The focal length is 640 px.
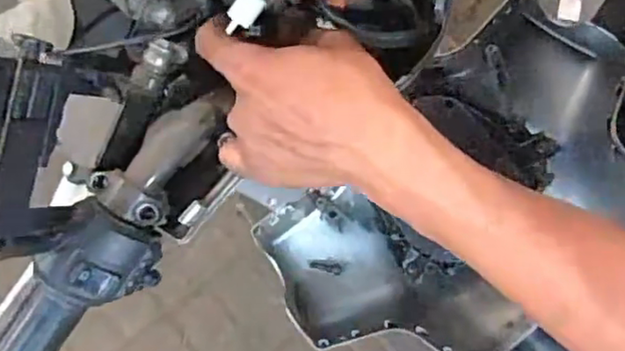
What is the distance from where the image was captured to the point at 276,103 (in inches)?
12.96

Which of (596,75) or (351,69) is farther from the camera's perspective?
(596,75)

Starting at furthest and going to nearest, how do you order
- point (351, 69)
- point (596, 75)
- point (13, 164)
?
point (596, 75) > point (351, 69) > point (13, 164)

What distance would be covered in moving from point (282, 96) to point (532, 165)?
298 millimetres

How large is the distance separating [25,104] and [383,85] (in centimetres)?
16.8

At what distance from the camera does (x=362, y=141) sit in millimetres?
320

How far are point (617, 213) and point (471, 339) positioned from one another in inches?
6.42

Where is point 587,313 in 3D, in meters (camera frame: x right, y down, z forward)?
(0.132, 0.065, 0.295)

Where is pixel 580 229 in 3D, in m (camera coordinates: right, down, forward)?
(0.136, 0.027, 0.310)

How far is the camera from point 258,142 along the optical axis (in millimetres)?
350

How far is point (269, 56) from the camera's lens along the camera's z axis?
0.34 m

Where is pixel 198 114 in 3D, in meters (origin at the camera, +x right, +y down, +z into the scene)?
(-0.069, -0.039, 0.401)

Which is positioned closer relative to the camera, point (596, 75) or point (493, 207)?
point (493, 207)

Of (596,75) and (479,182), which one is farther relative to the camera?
(596,75)

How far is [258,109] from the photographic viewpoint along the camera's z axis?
336mm

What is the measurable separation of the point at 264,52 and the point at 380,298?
0.912ft

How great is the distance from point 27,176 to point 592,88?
1.414 feet

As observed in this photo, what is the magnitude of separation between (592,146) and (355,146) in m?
0.29

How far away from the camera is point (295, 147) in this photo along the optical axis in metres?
0.34

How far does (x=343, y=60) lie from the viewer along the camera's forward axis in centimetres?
33.4

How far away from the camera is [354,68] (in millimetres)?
329

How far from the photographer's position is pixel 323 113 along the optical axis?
32.2 cm

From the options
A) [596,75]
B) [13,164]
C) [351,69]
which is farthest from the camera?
[596,75]
